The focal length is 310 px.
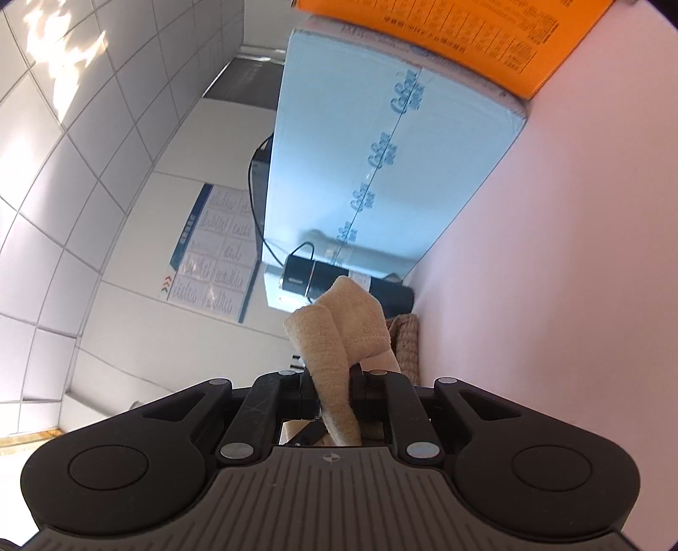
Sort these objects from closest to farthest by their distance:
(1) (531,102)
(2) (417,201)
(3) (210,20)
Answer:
(1) (531,102) → (2) (417,201) → (3) (210,20)

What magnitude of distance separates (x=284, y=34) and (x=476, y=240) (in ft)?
14.58

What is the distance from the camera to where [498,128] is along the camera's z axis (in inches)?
11.41

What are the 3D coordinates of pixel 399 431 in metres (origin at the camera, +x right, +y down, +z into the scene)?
(0.015, 0.033, 0.063)

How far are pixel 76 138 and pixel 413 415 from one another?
242.6cm

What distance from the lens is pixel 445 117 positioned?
0.976ft

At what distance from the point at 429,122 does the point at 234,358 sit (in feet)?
7.71

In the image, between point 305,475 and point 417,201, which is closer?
point 305,475

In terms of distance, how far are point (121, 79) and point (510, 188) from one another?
2634mm

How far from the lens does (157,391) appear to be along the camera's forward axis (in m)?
2.15

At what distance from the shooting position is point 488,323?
0.29 meters

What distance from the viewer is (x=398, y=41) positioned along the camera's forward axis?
0.832 feet

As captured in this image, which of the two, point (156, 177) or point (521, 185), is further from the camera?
point (156, 177)

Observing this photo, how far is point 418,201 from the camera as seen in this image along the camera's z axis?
41.7 centimetres

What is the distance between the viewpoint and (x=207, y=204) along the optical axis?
269.5cm

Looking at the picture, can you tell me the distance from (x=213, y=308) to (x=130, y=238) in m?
1.06

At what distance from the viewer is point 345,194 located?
432mm

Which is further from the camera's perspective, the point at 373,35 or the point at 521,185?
the point at 521,185

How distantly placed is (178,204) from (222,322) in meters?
1.19

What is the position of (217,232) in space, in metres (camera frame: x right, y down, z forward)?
(-0.979, -0.427, 2.640)

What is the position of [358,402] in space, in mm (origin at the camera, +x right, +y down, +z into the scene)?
(9, 38, 95)

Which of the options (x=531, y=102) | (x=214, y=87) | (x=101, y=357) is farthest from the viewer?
(x=214, y=87)

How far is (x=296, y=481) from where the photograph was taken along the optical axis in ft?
0.16
